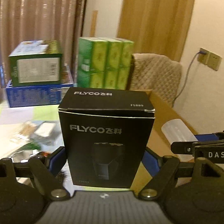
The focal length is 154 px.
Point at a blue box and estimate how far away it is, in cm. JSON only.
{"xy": [36, 94], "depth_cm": 56.3}
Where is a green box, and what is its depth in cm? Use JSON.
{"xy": [36, 68], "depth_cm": 50.6}
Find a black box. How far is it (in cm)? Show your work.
Pixel: (107, 138)
Endpoints: (62, 135), (148, 141)
Size in pixels = sqrt((148 - 62)**2 + (141 - 135)**2) = 86 px
Actual size ~ 6.4 cm
Distance from the camera = focal length * actual size / size in pixels = 154 * 6.4 / 86 = 11.5 cm
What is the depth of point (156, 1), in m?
0.648
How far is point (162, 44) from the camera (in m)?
0.828
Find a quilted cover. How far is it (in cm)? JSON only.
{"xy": [158, 72], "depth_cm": 87.1}
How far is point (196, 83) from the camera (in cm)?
84.5
